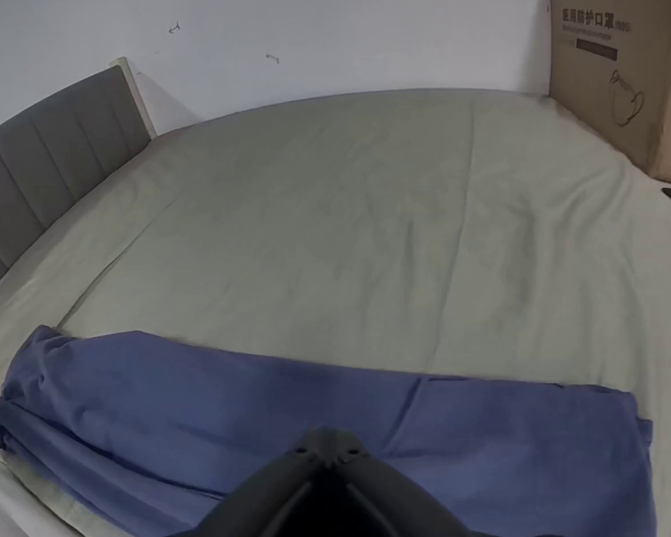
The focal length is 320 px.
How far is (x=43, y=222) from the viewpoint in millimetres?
689

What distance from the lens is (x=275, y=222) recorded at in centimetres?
42.8

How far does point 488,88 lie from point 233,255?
100.5 cm

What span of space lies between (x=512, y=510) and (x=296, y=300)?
0.25 m

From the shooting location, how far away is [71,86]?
28.76 inches

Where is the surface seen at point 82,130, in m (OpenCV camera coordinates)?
(-0.827, -0.479, 0.802)

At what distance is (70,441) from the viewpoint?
0.610 feet

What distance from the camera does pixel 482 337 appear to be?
248mm

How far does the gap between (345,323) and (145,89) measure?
4.410ft

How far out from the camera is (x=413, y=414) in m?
0.20

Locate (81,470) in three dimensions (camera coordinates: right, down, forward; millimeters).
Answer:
(-199, 154, 167)

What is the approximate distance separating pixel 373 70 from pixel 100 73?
971 millimetres

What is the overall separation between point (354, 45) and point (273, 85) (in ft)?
1.02

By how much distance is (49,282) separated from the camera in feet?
1.49

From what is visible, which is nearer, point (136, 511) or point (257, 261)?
point (136, 511)

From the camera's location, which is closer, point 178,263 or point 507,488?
point 507,488

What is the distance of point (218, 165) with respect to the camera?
651 mm

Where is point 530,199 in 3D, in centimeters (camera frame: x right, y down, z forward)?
(26.3, -9.8, 38.5)

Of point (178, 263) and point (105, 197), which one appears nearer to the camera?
point (178, 263)

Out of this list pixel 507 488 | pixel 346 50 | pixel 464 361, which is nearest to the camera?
pixel 507 488

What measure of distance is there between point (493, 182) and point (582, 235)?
152 mm

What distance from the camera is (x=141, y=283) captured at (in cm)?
38.3

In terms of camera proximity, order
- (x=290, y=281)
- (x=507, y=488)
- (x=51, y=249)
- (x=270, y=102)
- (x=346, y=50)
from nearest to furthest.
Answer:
1. (x=507, y=488)
2. (x=290, y=281)
3. (x=51, y=249)
4. (x=346, y=50)
5. (x=270, y=102)
